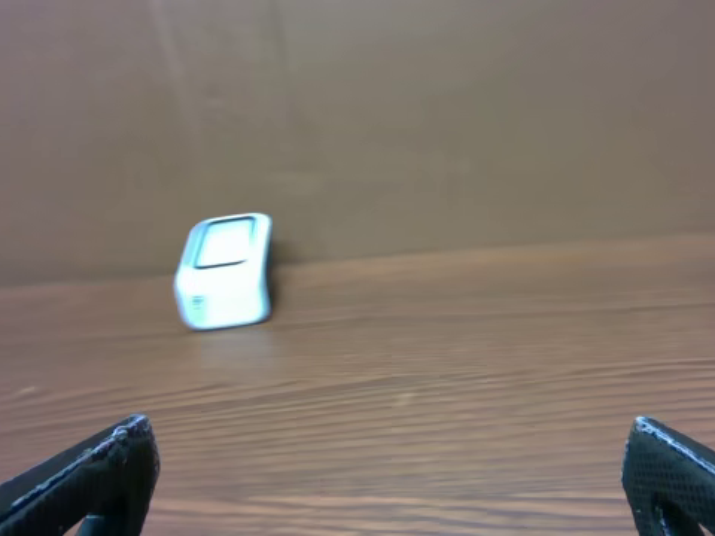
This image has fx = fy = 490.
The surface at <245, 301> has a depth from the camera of 519 mm.
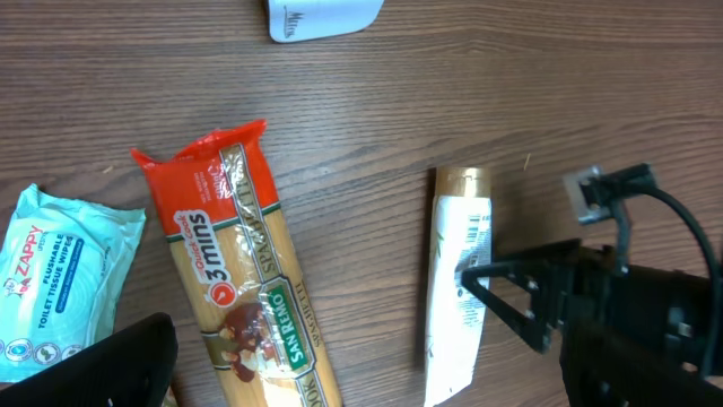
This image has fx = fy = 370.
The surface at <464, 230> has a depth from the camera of 304 mm.
